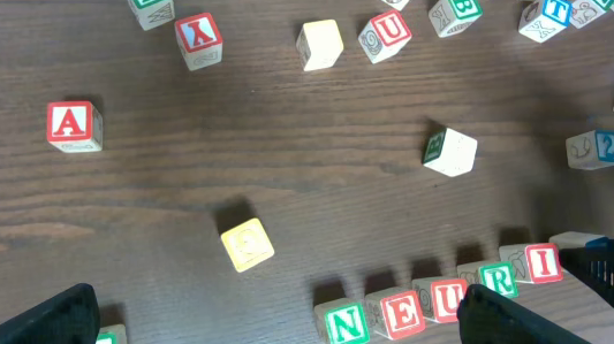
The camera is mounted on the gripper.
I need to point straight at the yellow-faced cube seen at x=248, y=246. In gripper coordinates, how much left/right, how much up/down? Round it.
2 cm left, 9 cm down
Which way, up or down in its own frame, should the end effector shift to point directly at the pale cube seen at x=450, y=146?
Down
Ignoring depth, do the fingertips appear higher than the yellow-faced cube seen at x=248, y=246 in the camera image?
No
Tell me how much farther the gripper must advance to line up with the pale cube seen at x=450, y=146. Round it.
About 22 cm
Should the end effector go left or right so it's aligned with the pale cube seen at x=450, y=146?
Right
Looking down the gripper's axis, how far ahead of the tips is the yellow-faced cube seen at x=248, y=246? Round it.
About 15 cm
